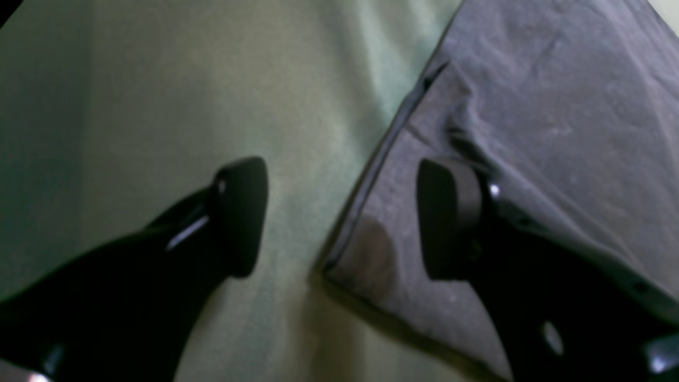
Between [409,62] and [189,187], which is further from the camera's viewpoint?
[409,62]

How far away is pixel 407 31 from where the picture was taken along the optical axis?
0.19 m

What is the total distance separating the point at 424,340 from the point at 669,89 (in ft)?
0.89

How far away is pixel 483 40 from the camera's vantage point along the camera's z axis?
0.657 feet

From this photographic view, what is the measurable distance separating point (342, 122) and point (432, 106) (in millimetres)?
59

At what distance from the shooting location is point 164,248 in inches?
2.47

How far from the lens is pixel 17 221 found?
0.13 metres

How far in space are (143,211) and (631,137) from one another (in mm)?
313

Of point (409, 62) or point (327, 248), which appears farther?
point (409, 62)

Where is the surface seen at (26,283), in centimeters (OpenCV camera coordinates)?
(-14.4, 4.0, 12.7)

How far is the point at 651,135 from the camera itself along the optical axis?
0.672 feet

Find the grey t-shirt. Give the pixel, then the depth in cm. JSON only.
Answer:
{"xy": [557, 106], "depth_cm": 19.7}

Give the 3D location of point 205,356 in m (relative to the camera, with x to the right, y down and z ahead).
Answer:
(-0.066, 0.076, 0.134)

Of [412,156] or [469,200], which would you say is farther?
[412,156]

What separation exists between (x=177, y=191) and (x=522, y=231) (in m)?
0.15

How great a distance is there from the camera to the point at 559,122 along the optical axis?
0.19 metres

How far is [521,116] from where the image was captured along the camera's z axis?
0.19m

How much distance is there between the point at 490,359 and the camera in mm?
151
